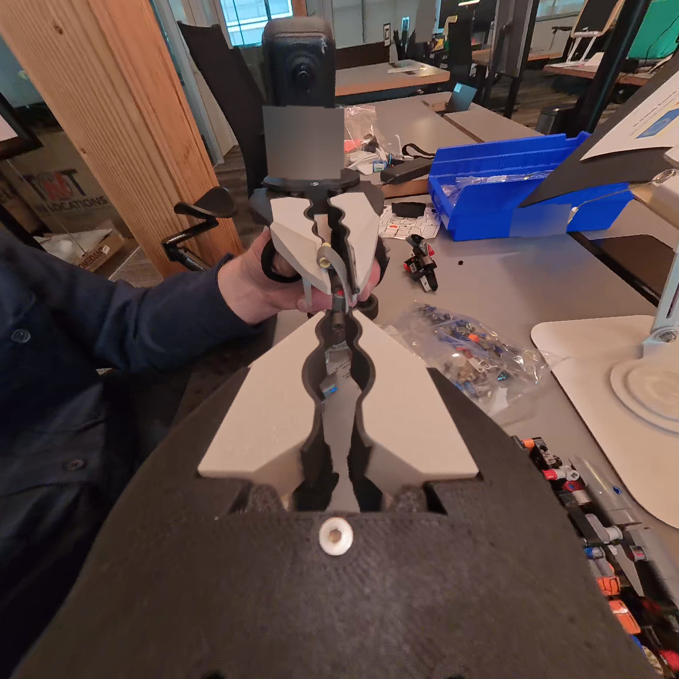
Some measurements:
larger camera distance the surface at (539, 73) or the surface at (465, 318)	the surface at (539, 73)
range the surface at (465, 318) to the surface at (119, 490)	0.435 m
the surface at (196, 38) distance from viewpoint	0.991 m
camera depth of the surface at (649, 395)	0.278 m
